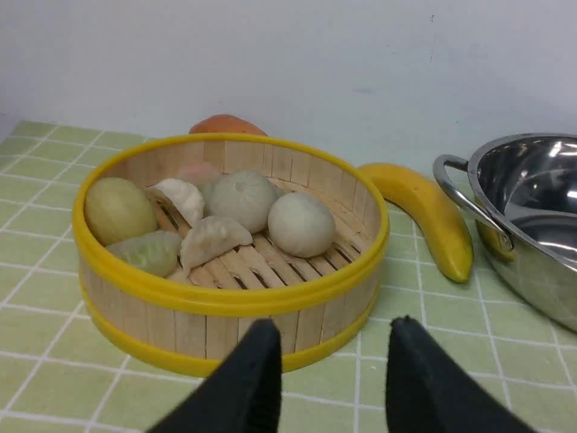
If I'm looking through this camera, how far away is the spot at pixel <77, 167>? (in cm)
53.1 cm.
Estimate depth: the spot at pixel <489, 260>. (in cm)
43.2 cm.
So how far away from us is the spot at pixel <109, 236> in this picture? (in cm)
36.1 cm.
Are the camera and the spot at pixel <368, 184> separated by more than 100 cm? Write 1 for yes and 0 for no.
0
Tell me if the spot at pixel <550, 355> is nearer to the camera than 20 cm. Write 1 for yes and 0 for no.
0
